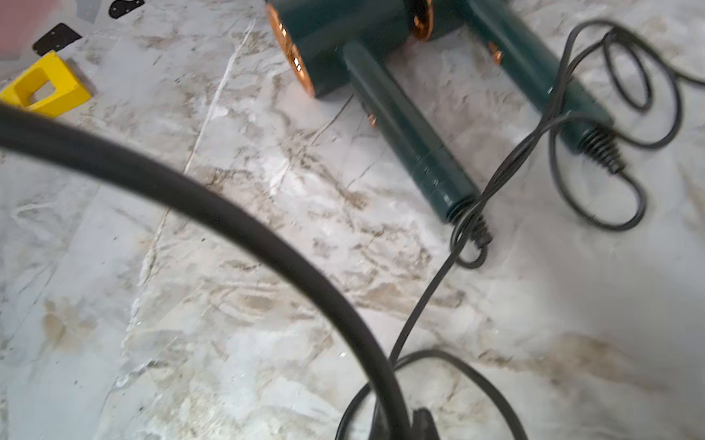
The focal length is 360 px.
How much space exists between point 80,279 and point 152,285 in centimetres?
6.7

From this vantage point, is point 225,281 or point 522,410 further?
point 225,281

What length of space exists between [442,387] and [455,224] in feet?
0.296

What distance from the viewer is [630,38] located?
0.801 ft

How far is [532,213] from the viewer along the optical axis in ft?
0.773

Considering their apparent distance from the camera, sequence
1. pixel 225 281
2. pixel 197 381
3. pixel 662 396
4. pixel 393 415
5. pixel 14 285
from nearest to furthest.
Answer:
pixel 393 415
pixel 662 396
pixel 197 381
pixel 225 281
pixel 14 285

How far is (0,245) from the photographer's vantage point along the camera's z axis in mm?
358

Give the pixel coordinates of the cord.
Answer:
[175,183]

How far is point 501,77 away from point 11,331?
42.8cm

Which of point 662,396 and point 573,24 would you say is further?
point 573,24

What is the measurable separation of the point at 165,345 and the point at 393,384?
236 mm

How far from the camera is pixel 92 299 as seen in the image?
11.92 inches

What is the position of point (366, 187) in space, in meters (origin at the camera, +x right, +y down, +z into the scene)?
(0.013, -0.024, 0.283)

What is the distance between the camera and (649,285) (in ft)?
0.637

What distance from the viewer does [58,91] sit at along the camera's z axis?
42.7cm

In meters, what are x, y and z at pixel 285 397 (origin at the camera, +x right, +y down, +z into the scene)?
(-0.039, 0.101, 0.227)

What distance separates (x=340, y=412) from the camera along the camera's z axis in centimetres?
21.4

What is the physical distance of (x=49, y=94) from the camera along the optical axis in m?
0.455
